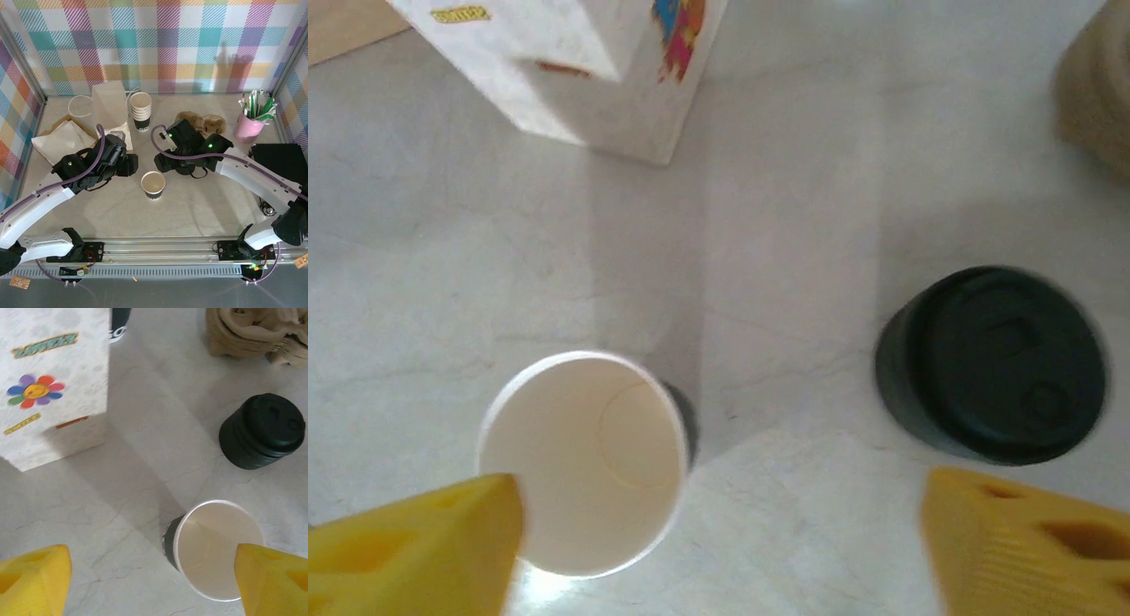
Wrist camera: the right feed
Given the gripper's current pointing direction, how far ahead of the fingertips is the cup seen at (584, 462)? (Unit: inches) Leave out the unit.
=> 5.8
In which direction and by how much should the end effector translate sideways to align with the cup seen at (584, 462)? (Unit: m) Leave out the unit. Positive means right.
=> -0.074
